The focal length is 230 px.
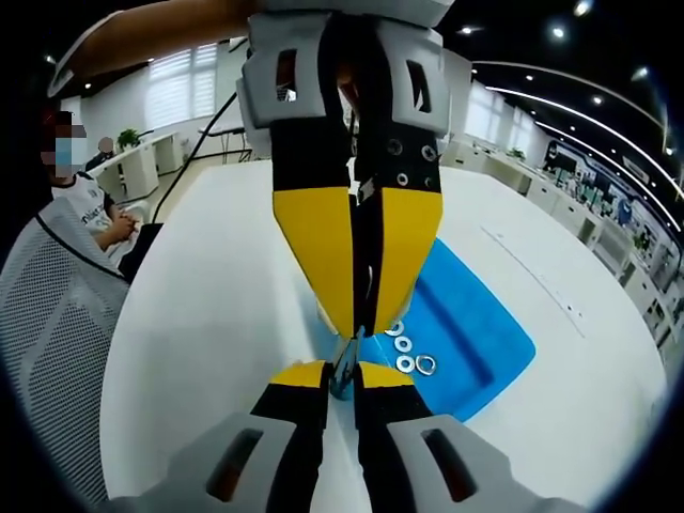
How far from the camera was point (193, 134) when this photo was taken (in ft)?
10.015

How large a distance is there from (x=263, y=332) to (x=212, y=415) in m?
0.084

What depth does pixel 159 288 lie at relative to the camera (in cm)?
19.1

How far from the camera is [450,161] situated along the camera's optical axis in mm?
3432

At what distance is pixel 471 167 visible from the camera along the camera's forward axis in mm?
2578

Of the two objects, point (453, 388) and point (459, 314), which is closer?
point (453, 388)

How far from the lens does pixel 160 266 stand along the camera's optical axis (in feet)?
0.710

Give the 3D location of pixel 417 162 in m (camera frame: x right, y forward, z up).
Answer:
(0.023, 0.063, 0.030)

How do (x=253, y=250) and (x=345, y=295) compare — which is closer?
(x=345, y=295)

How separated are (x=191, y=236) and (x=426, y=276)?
31.5 cm

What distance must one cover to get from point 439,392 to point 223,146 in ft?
15.043

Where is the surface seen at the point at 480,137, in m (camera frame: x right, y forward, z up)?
(3.073, 3.866, 2.794)

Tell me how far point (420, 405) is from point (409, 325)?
13.3 cm

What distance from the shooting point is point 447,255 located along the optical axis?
206 millimetres

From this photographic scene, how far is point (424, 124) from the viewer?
0.062 metres

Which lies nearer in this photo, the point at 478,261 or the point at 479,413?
the point at 479,413

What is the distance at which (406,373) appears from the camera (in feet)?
0.506

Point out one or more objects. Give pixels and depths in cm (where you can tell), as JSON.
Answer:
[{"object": "seated person", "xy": [80, 204]}, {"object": "container", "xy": [470, 332], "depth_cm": 17.6}]
